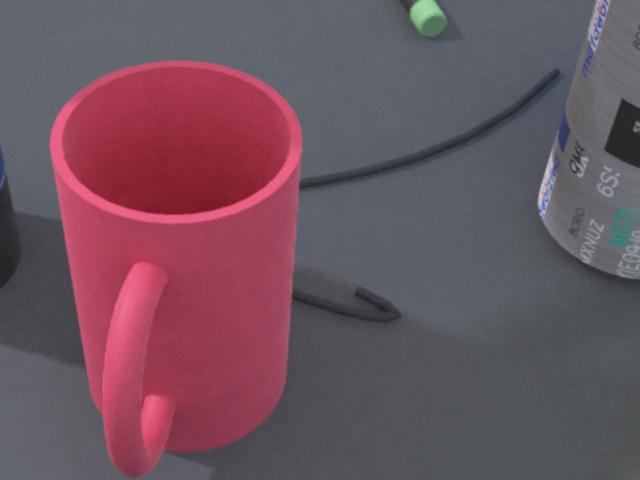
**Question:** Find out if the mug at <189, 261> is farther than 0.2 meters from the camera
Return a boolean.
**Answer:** True

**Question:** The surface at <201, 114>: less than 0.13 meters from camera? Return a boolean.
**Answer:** False

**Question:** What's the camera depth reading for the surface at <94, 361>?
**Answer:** Depth: 0.322 meters.

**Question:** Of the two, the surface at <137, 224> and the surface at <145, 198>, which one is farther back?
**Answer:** The surface at <145, 198> is further.

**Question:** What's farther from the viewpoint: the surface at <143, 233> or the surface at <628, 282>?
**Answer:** The surface at <628, 282> sits farther back.

